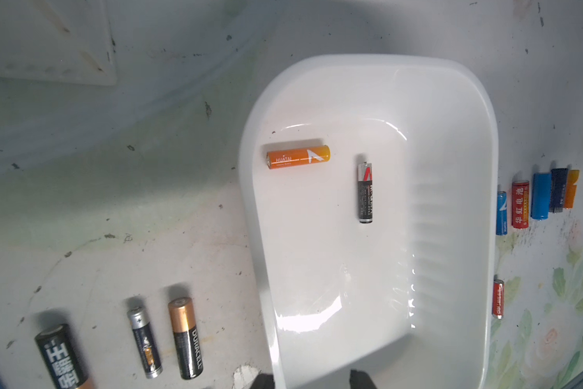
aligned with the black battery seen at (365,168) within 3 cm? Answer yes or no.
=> no
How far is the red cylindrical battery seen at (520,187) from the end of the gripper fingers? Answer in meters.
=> ~0.296 m
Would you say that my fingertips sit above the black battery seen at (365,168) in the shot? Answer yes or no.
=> no
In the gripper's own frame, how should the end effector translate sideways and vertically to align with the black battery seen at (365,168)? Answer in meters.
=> 0.039 m to the right, 0.035 m up
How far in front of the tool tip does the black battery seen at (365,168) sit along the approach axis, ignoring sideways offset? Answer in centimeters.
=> ~13.0 cm
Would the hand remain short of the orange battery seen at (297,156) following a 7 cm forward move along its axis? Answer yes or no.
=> yes
